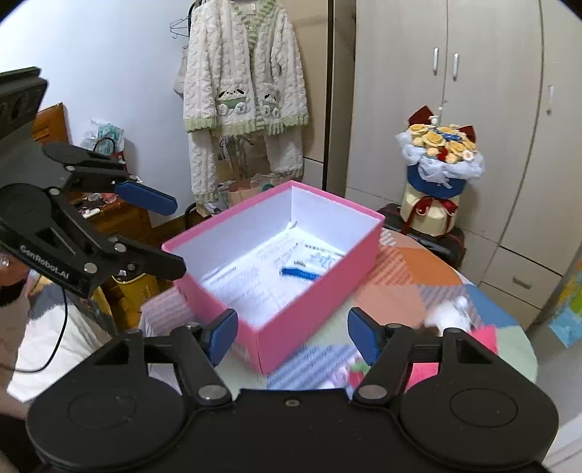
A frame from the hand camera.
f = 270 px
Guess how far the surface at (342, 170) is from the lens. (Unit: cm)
130.1 cm
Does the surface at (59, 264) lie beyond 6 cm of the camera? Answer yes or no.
Yes
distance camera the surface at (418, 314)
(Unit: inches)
15.7 in
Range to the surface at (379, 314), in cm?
40.2 cm
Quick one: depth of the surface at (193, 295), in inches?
13.3 in
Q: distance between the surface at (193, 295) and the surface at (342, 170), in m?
1.140 m
